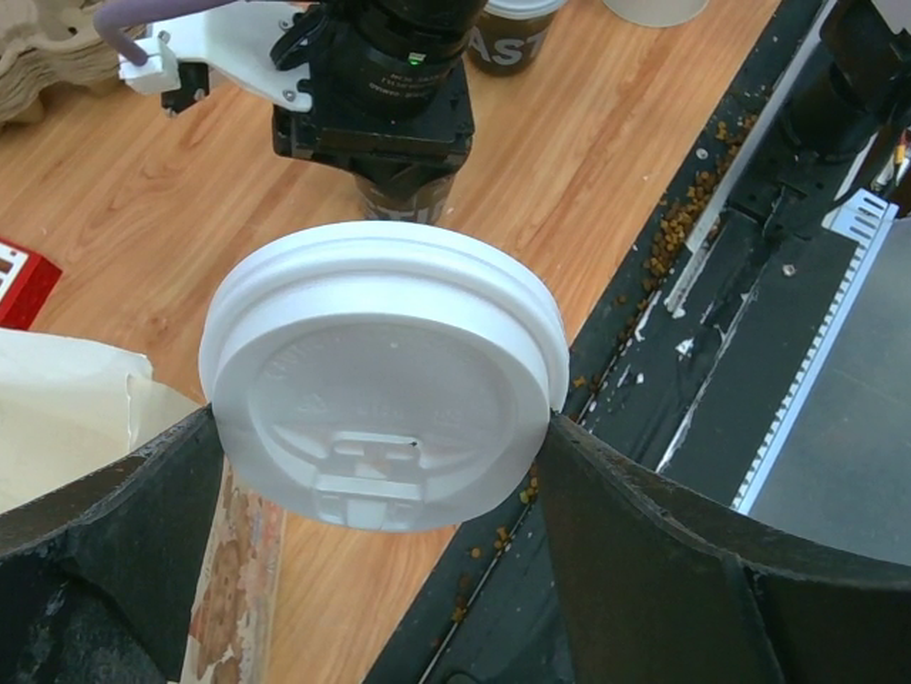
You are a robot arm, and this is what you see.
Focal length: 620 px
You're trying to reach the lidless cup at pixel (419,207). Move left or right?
right
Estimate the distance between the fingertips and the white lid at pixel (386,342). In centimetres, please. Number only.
3.4
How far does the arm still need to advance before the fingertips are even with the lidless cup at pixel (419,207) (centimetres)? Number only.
24.8
